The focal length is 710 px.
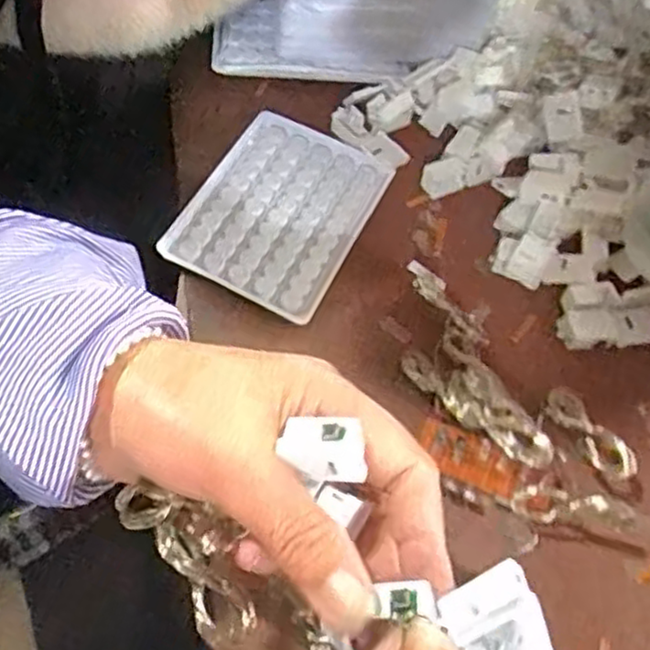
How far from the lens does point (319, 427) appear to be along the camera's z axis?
0.789ft

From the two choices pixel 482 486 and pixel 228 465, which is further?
pixel 482 486

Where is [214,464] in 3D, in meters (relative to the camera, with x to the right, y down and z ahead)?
(-0.037, 0.045, 0.234)

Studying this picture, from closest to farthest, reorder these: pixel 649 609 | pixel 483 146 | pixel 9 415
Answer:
1. pixel 9 415
2. pixel 649 609
3. pixel 483 146

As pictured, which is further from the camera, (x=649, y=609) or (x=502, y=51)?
(x=502, y=51)

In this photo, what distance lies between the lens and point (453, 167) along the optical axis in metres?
0.444

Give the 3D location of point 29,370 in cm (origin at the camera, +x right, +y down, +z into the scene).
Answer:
(-10.2, 1.6, 23.5)

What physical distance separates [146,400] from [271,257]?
0.169 metres

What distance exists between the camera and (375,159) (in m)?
0.441

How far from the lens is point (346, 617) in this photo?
0.225 metres

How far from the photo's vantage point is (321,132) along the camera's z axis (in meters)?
0.451

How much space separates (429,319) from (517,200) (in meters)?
0.102

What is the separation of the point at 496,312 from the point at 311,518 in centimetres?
20.8

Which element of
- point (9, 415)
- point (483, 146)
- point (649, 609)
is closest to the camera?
point (9, 415)

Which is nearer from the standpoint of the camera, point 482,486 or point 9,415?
point 9,415

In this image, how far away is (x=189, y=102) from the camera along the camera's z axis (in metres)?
0.458

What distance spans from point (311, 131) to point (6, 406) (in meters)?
0.284

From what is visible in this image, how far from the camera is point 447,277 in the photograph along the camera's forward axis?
1.351 ft

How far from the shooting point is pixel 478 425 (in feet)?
1.149

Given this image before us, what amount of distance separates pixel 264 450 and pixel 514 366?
194 mm

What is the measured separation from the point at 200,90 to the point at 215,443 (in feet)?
0.976

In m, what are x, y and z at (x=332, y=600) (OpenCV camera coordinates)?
(0.001, 0.084, 0.227)

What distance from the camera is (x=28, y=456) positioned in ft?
0.763
